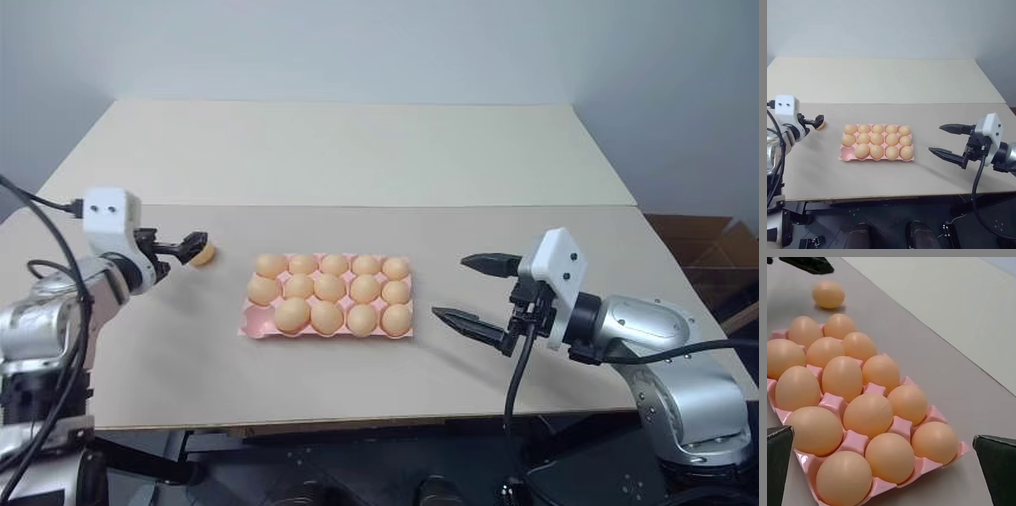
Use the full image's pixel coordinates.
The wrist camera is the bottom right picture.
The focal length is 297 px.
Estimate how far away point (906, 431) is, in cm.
25.6
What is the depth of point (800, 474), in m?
0.254
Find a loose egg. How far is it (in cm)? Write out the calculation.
Location: (827, 294)
Edge pixels: (812, 296), (844, 296)
Size in the image = 844 - 812 = 32 px
Actual size ≈ 4.9 cm
Distance = focal length × actual size / size in the image = 297 × 4.9 / 32 = 45.5 cm
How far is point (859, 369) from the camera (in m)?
0.293
